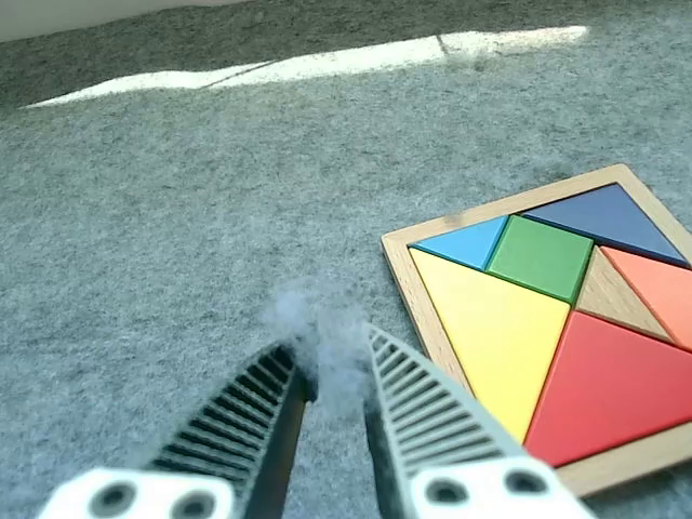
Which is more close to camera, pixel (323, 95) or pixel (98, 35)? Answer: Pixel (323, 95).
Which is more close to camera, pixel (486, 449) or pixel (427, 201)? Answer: Pixel (486, 449).
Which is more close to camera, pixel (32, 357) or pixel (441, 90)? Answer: Pixel (32, 357).
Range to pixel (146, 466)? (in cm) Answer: Roughly 8.1 cm.
